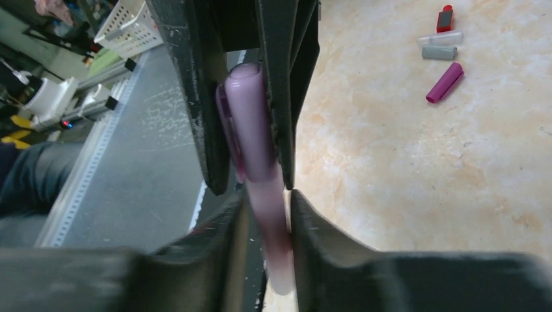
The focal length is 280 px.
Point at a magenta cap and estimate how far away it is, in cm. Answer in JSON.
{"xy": [445, 82], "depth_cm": 26.2}
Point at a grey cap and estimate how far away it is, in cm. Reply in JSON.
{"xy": [439, 53], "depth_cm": 28.2}
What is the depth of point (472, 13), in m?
0.289
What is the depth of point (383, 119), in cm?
29.2
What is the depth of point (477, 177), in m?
0.224
